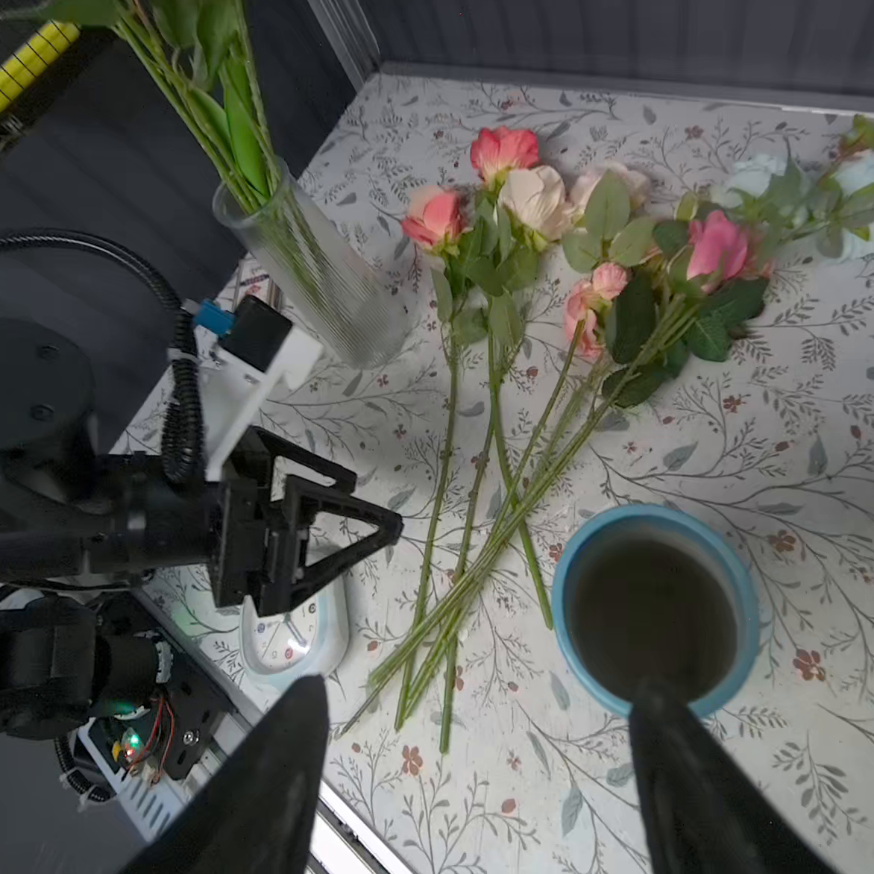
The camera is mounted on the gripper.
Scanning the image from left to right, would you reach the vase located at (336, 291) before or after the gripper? before
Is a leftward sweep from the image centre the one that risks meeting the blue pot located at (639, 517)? no
